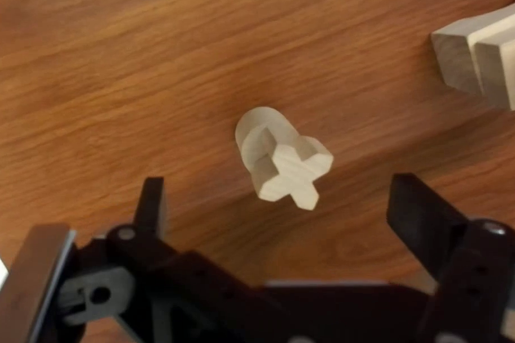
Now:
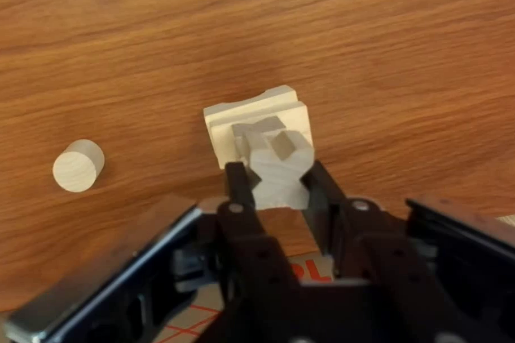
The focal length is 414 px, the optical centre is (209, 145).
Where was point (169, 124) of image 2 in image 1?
[379, 66]
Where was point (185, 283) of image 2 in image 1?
on the gripper
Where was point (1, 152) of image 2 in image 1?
[148, 144]
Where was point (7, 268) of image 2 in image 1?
hidden
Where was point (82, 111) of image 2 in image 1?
[255, 66]
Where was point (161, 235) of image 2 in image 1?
on the gripper
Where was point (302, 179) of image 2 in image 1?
moved
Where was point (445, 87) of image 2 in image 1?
out of view
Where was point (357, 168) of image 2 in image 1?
out of view
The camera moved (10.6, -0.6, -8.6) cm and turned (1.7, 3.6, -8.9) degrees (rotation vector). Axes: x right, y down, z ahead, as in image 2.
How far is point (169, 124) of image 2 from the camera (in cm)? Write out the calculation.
Same point in image 1: (379, 66)
Lens distortion: small
Corrected for the turn = (379, 66) rotated by (-1.7, -3.6, 8.9) degrees = (358, 105)
Parallax in x = 358 − 169 = 189 px
Pixels from centre = 358 − 209 = 149 px
Depth = (focal length × move right − pixels from centre × move ahead) ÷ parallax = (414 × 10.6 − 149 × (-8.6)) ÷ 189 = (4388.4 − (-1281.4)) ÷ 189 = 5669.8 ÷ 189 = 30.0 cm
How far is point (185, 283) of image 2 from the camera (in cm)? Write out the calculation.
Same point in image 1: it moves with the camera, so can't triangulate
Depth by eye ≈ 12.0 cm
